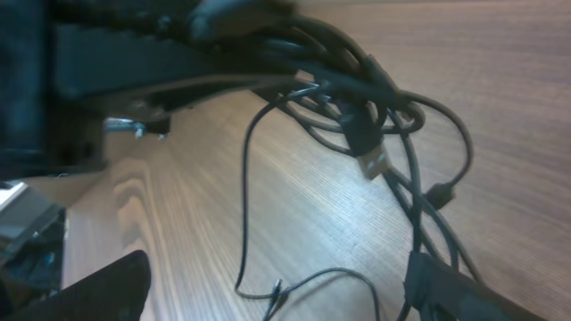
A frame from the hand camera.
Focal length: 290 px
Question: How wide does the hand have to open to take the plug @ (439, 195), in centimeters? Tell me briefly.
Answer: Looks like 2.8 centimeters.

